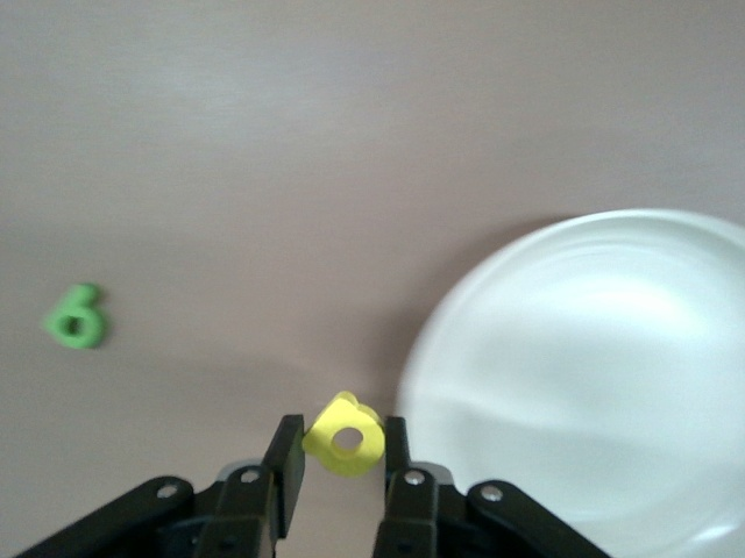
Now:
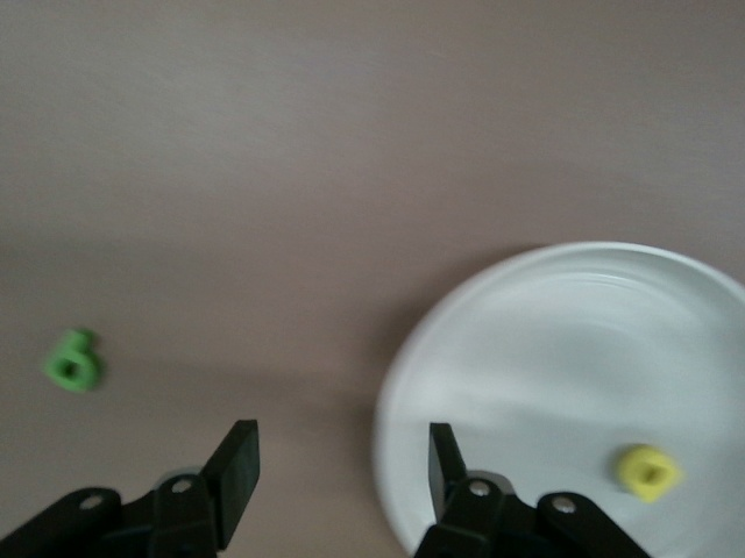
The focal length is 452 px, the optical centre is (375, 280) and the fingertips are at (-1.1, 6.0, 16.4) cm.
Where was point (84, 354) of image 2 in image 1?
[89, 309]
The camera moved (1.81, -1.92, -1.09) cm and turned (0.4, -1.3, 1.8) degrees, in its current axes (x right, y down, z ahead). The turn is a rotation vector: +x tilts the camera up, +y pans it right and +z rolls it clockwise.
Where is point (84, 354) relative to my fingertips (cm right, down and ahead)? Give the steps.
In image 1: (89, 309)
Lens distortion: small
Corrected for the turn = (89, 309) rotated by (-0.4, 1.3, -1.8) degrees = (104, 320)
Disparity in y = 320 - 354 = -34 px
Pixels from centre = 320 - 280 = 40 px
Depth = (focal length * move down - pixels from centre * move ahead) / disparity = (452 * (-1.92) - 40 * (-1.09)) / (-34) = (-867.84 - (-43.6)) / (-34) = -824.24 / (-34) = 24.2 cm
Right of the camera ≈ -15.8 cm
Down from the camera ≈ 4.0 cm
Offset = (right, down, depth) - fingertips = (-15.8, 4.0, 24.2) - (-1.1, 6.0, 16.4) = (-14.7, -2.0, 7.8) cm
Would closing now pinch that exact spot? no
